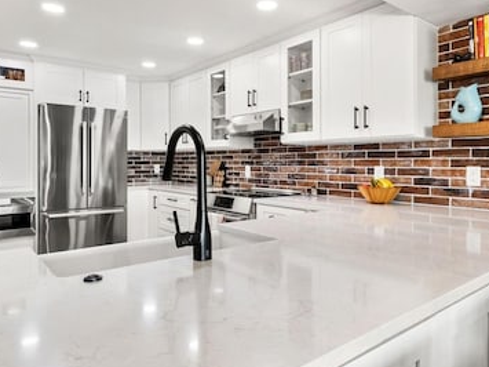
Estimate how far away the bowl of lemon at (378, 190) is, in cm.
273.6
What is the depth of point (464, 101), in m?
2.379
